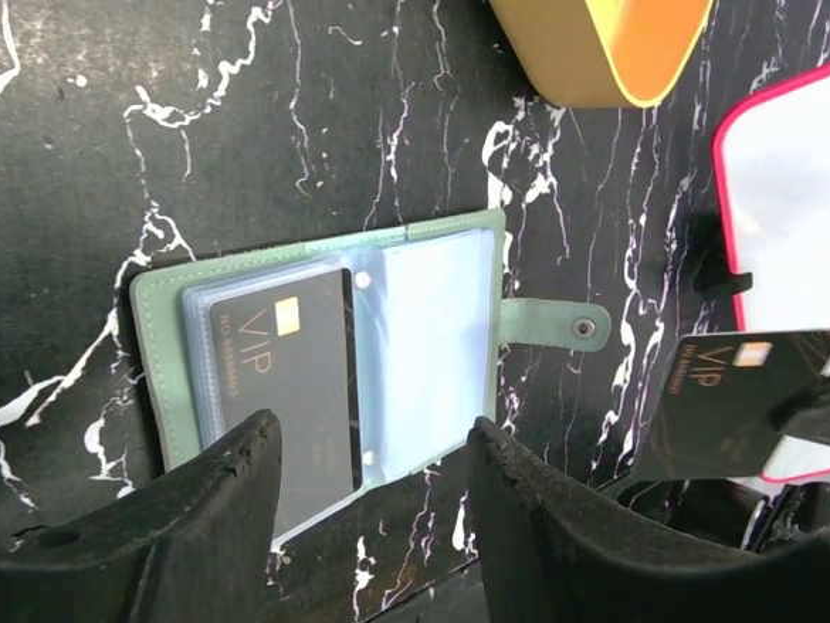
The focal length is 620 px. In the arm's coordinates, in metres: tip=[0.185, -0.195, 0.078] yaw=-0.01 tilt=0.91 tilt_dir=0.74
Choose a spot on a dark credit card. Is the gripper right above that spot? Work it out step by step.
Dark credit card: pixel (284, 325)
Going straight down, the gripper lands at: (256, 368)
Gap right in the picture ≈ 0.011 m
Gap up in the picture ≈ 0.011 m
Picture right, in the arm's axes = (cos(yaw), sin(yaw)) = (cos(-0.01), sin(-0.01)) = (1.000, -0.010)
Picture up, in the arm's axes = (-sin(yaw), cos(yaw)) = (0.010, 1.000)
Move = gap right * picture right + gap up * picture up = 0.011 * (1.000, -0.010) + 0.011 * (0.010, 1.000) = (0.011, 0.011) m
Target = tip + move = (0.185, -0.195) + (0.011, 0.011) = (0.196, -0.184) m
Length of the move = sqrt(0.011^2 + 0.011^2) = 0.016 m
Lined up (within 0.02 m)? 0.016 < 0.02, so yes
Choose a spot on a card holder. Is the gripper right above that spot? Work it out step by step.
Card holder: pixel (434, 320)
Going straight down, the gripper lands at: (256, 368)
Gap right in the picture ≈ 0.081 m
Gap up in the picture ≈ 0.000 m
Picture right, in the arm's axes = (cos(yaw), sin(yaw)) = (cos(-0.01), sin(-0.01)) = (1.000, -0.010)
Picture up, in the arm's axes = (-sin(yaw), cos(yaw)) = (0.010, 1.000)
Move = gap right * picture right + gap up * picture up = 0.081 * (1.000, -0.010) + 0.000 * (0.010, 1.000) = (0.081, -0.001) m
Target = tip + move = (0.185, -0.195) + (0.081, -0.001) = (0.266, -0.196) m
Length of the move = sqrt(0.081^2 + (-0.001)^2) = 0.081 m
Lined up (within 0.02 m)? 0.081 >= 0.02, so no
